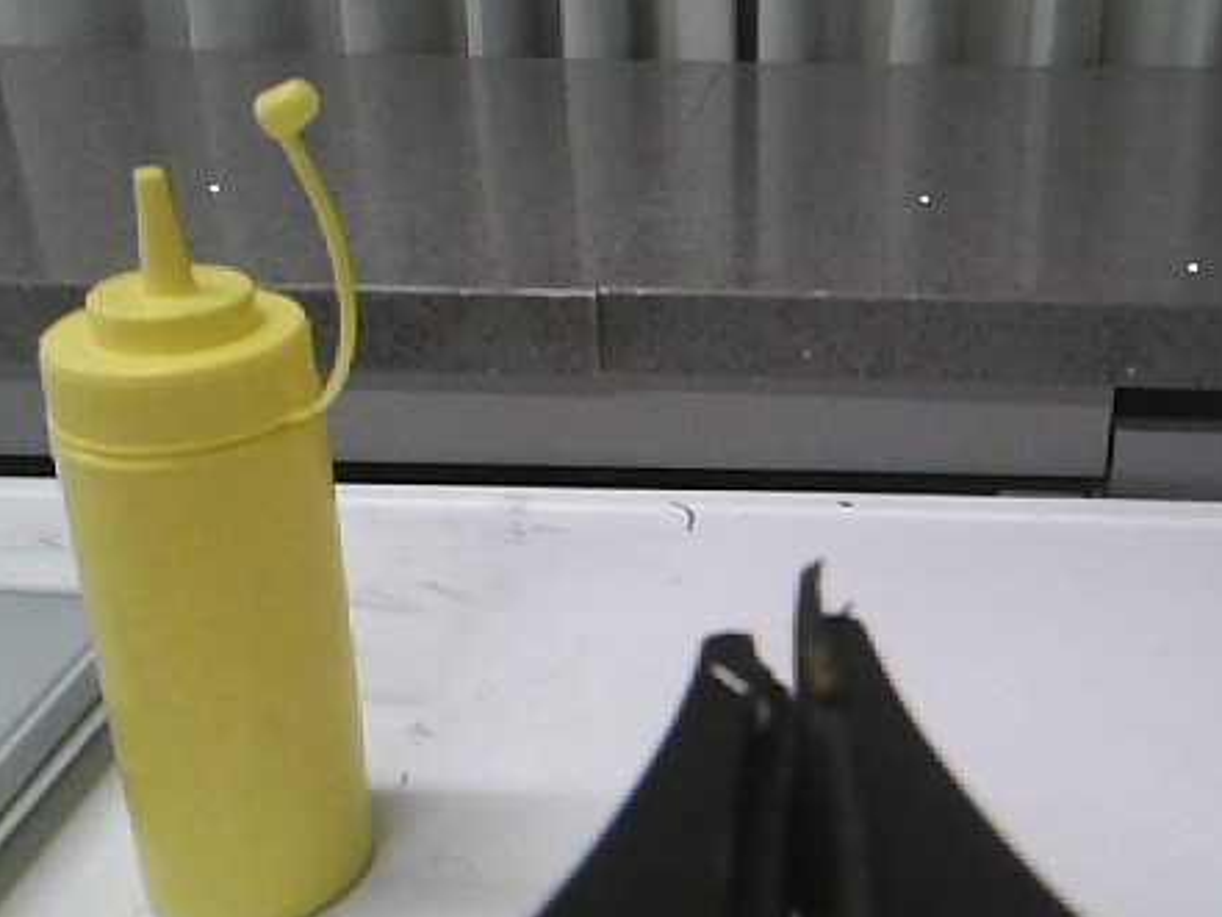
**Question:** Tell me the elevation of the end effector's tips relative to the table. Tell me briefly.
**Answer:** To bring its tips level with the table, the hand must descend 20.7 centimetres.

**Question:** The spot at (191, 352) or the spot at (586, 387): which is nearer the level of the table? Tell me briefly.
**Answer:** Of the spot at (191, 352) and the spot at (586, 387), the spot at (586, 387) is lower.

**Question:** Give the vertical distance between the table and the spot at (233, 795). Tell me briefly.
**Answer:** Relative to the table, the height of the spot at (233, 795) is 4.8 centimetres.

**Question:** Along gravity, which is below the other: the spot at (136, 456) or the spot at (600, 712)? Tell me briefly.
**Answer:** Of the spot at (136, 456) and the spot at (600, 712), the spot at (600, 712) is lower.

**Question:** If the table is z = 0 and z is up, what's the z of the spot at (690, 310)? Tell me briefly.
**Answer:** The spot at (690, 310) is 8.7 centimetres above the table.

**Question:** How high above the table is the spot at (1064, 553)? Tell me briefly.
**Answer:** Relative to the table, the height of the spot at (1064, 553) is 0.0 centimetres.

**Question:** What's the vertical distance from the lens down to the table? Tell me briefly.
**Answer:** The lens's height over the table is 28.0 centimetres.

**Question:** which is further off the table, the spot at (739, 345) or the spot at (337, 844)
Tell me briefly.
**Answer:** The one that's higher is the spot at (739, 345).

